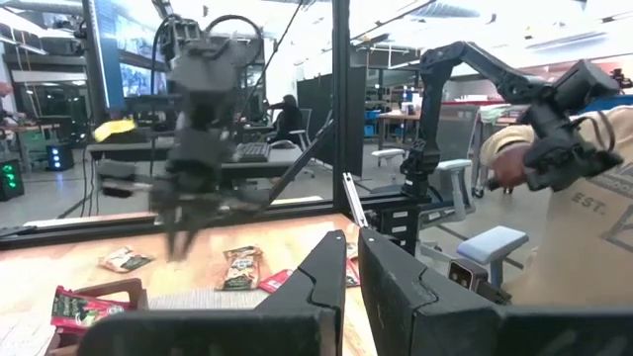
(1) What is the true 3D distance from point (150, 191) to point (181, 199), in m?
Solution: Roughly 0.032 m.
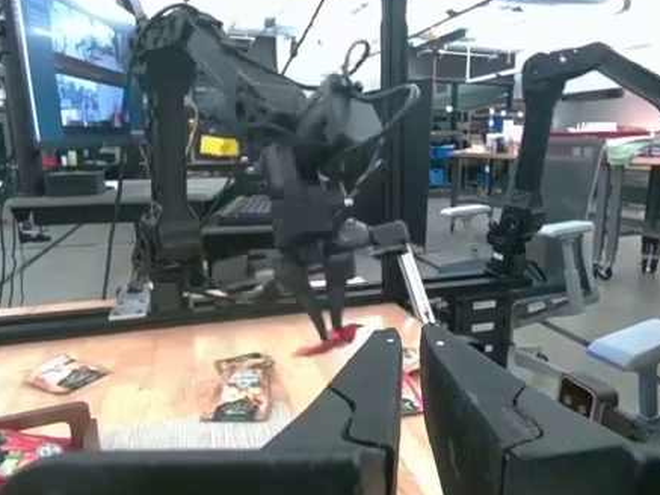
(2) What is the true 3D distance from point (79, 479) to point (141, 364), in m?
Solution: Roughly 0.637 m.
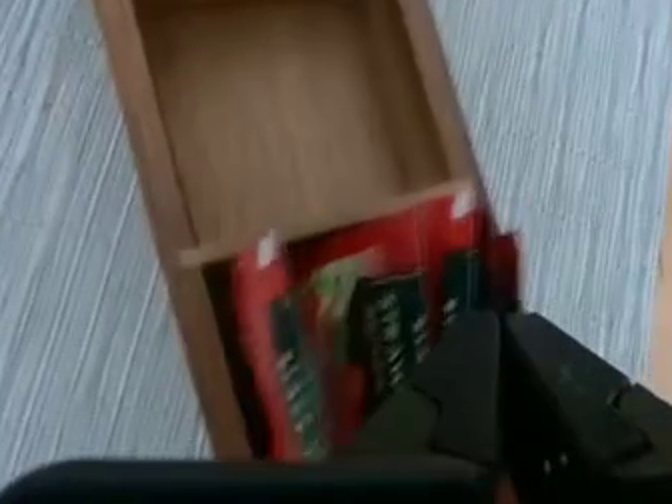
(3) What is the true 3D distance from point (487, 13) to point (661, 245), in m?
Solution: Roughly 0.103 m.
